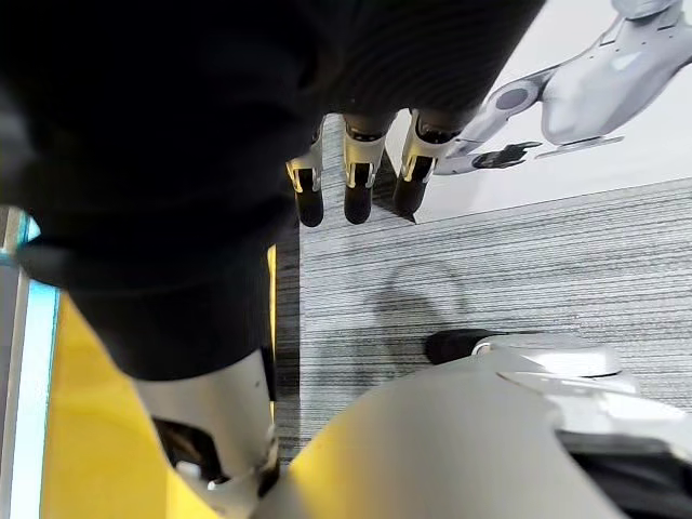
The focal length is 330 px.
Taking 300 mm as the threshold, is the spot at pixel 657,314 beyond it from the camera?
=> Yep
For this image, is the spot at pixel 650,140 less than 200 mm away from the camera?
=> Nope
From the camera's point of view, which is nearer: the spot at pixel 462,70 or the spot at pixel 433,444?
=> The spot at pixel 462,70
